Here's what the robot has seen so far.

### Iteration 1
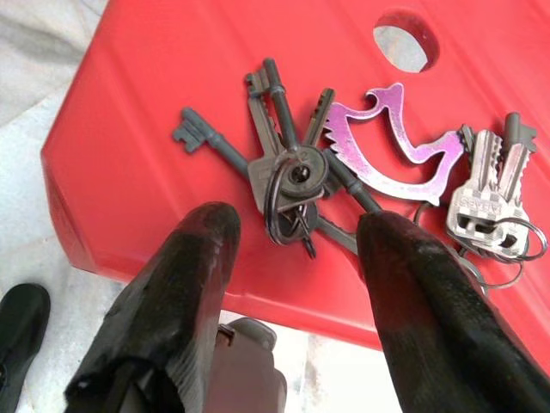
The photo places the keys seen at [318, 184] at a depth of one hundred eighteen millimetres.

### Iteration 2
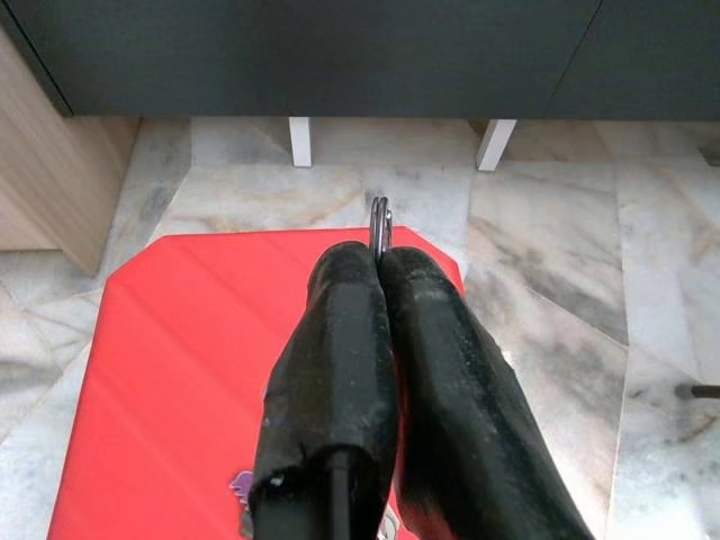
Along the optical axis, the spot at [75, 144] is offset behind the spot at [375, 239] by six hundred sixty-two millimetres.
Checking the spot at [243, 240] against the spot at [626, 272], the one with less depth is the spot at [243, 240].
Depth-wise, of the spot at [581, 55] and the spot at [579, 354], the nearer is the spot at [581, 55].
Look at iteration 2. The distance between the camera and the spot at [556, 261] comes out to eight hundred ninety-five millimetres.

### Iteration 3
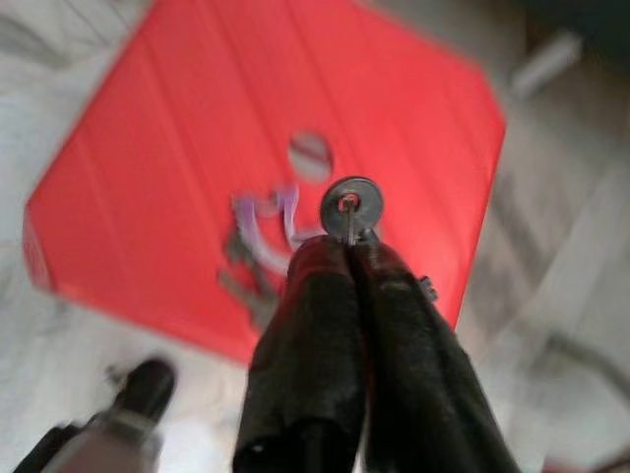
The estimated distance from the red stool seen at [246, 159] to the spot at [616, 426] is one thousand five millimetres.
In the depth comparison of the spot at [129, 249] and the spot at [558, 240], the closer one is the spot at [129, 249].

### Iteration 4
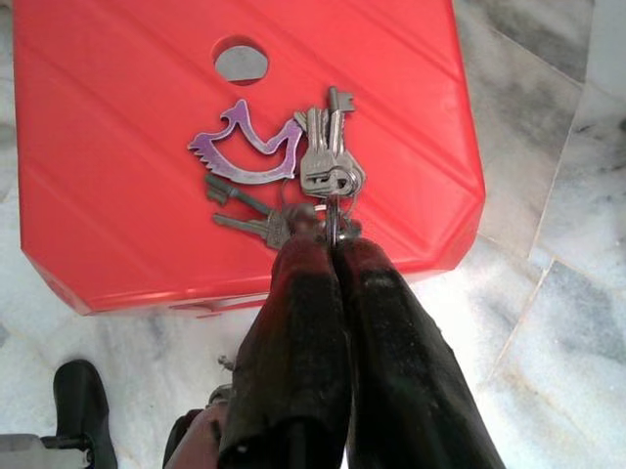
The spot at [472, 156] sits two hundred thirty-five millimetres from the camera.
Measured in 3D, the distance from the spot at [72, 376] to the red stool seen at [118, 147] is five hundred thirty millimetres.
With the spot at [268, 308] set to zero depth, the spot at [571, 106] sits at six hundred forty-eight millimetres.
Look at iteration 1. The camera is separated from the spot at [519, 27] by one hundred sixty-two millimetres.

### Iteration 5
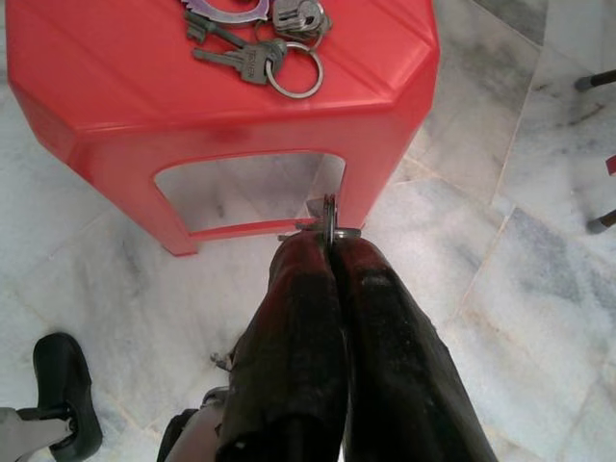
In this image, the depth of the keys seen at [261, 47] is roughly two hundred twenty-nine millimetres.
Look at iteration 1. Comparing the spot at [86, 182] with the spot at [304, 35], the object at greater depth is the spot at [304, 35].
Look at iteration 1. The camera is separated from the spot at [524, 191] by one hundred forty-two millimetres.
